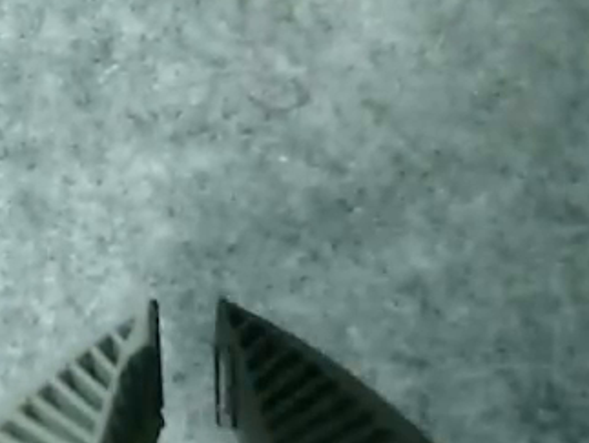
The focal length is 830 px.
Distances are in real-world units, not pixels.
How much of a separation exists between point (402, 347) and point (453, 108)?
3.9 centimetres

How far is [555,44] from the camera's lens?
132 millimetres

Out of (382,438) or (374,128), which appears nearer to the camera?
(382,438)

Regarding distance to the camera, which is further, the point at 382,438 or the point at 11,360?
the point at 11,360

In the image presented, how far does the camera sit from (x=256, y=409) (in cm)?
9.9

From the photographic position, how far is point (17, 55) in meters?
0.131

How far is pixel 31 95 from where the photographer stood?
0.132 m

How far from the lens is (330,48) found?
0.131 meters

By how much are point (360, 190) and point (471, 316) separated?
2.7cm

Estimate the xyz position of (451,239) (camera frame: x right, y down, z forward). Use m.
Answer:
(0.025, 0.003, 0.134)

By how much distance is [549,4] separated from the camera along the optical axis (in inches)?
5.16

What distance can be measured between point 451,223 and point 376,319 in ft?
0.064

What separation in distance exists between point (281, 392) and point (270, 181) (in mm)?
42

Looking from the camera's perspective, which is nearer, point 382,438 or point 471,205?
point 382,438

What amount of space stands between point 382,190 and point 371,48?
0.023 metres

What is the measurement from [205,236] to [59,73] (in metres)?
0.036

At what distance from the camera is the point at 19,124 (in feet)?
0.433

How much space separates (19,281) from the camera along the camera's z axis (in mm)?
135

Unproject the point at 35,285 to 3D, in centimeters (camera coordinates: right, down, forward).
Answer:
(-4.3, 1.1, 13.5)

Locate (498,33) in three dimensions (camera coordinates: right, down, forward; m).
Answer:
(0.032, -0.029, 0.131)

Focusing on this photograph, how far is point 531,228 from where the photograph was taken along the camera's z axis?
0.134 metres
